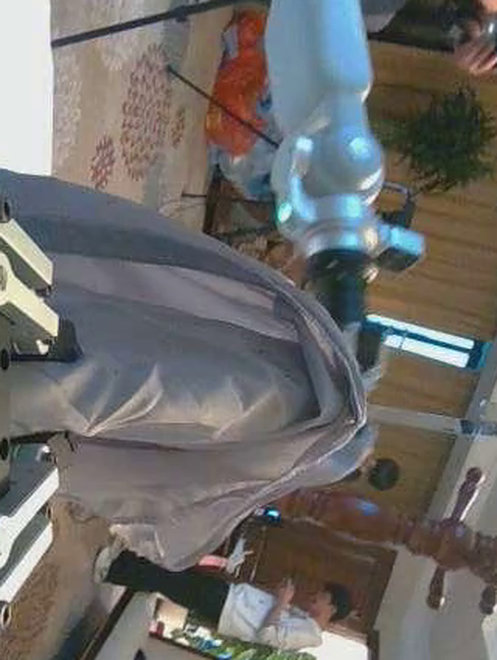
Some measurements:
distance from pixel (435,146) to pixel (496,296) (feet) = 4.5
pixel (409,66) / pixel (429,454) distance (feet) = 10.7
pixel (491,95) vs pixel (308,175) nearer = pixel (308,175)
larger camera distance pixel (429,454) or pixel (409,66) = pixel (429,454)
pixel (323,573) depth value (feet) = 16.5
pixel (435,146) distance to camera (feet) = 14.8
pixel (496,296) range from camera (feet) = 16.8
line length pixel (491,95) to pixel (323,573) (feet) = 12.9
